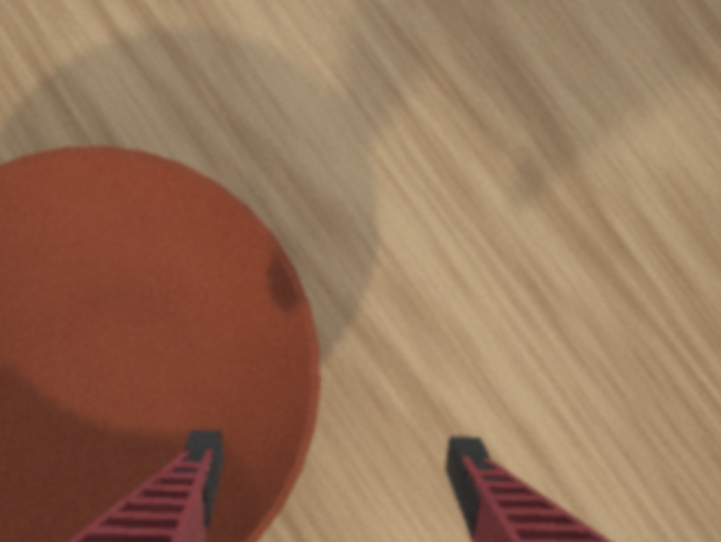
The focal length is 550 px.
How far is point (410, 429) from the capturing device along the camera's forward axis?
21.7cm

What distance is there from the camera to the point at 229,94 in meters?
0.231

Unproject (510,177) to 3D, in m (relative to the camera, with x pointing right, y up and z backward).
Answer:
(0.060, 0.038, -0.240)

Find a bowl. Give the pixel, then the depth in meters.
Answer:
[75, 361], 0.200 meters

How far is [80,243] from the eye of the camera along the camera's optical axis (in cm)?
20.1

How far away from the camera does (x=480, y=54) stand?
248 millimetres

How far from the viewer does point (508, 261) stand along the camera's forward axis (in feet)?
0.766

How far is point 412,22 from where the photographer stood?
0.247 meters

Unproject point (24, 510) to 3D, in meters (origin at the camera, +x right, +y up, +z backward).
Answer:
(-0.121, -0.086, -0.178)

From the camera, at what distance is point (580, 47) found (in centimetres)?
25.4

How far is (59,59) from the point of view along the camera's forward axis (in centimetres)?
22.5
